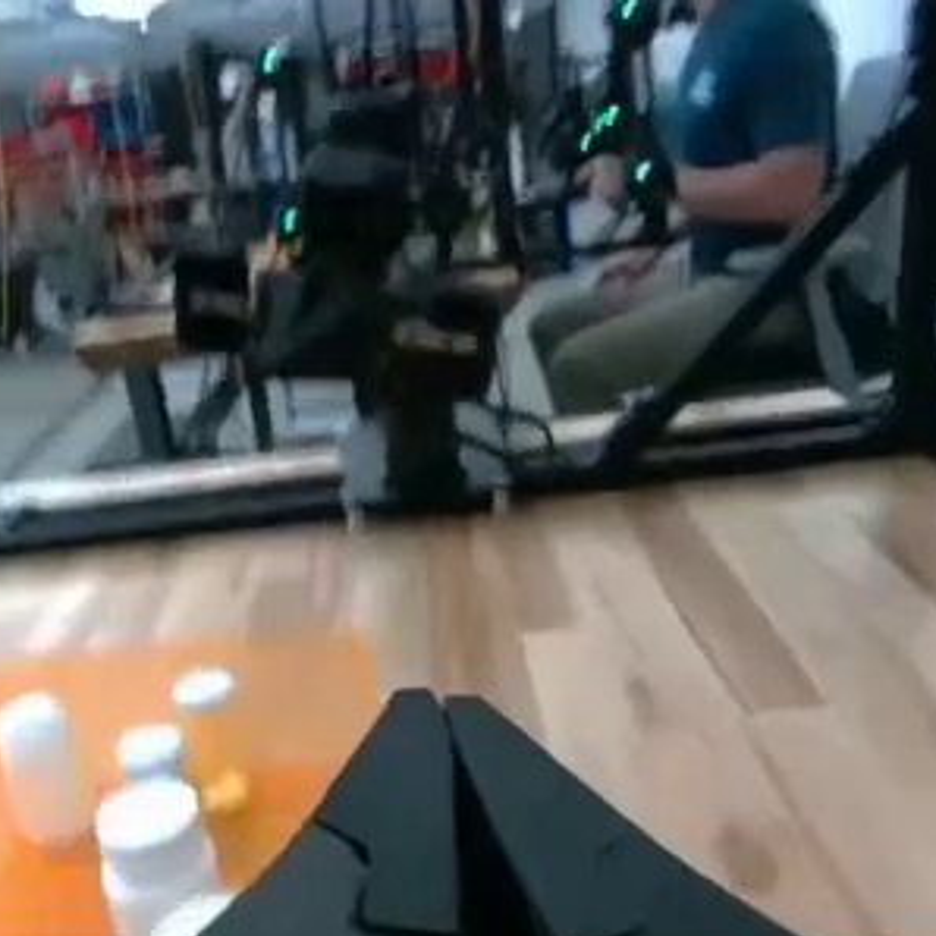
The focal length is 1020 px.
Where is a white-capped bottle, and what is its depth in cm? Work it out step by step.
Position in the image: (158, 868)
Endpoints: (136, 782), (169, 913)
Apparent span = sqrt((169 - 136)**2 + (913 - 782)**2) = 135 px
Physical span ~ 4.7 cm
Depth = focal length * physical span / apparent span = 1020 * 4.7 / 135 = 35.5 cm
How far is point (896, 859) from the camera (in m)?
0.38
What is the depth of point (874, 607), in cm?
54.9
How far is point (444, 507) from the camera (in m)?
0.76
